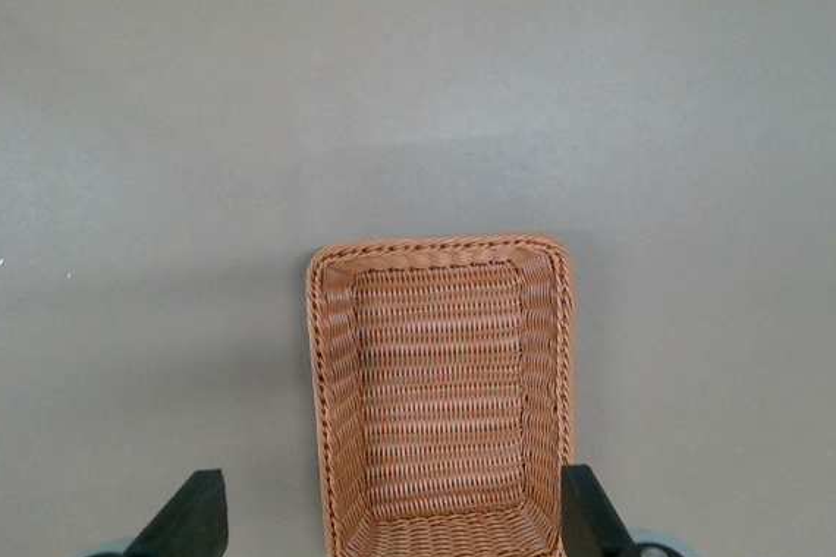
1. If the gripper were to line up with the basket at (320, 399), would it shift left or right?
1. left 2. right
1
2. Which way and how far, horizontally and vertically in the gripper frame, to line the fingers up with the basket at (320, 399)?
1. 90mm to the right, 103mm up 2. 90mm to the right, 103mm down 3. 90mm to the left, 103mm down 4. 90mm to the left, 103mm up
3
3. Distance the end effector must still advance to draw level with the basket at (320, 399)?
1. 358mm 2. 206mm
1
